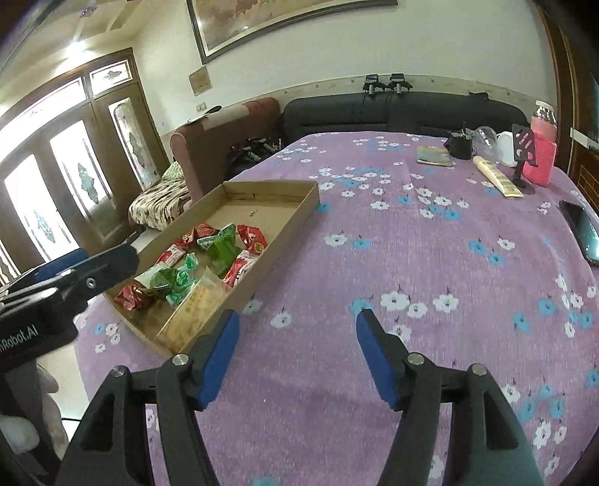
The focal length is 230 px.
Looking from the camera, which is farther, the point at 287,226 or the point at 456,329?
the point at 287,226

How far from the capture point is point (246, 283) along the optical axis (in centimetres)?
21.5

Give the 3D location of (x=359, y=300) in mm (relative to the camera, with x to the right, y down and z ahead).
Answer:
(56, 44, 207)

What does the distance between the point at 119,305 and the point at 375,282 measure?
308 millimetres

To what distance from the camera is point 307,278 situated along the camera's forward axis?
242 mm

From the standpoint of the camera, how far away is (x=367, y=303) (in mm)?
201

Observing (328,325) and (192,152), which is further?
(192,152)

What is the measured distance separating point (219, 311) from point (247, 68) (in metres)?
2.241

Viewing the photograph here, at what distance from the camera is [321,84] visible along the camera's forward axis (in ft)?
4.712

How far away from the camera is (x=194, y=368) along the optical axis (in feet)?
0.225

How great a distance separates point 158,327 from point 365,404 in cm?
22.9

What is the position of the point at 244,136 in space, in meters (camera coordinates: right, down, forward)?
(-0.383, -0.821, 1.444)

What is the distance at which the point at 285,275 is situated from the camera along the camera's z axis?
9.93 inches

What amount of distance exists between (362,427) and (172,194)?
2146 mm

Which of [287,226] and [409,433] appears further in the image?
[287,226]

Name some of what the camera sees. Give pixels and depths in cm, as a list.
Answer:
- purple floral tabletop (431, 262): 21.8 cm
- tan packet (198, 307): 20.0 cm

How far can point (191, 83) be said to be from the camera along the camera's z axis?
1865 millimetres

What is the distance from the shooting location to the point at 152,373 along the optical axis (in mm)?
66
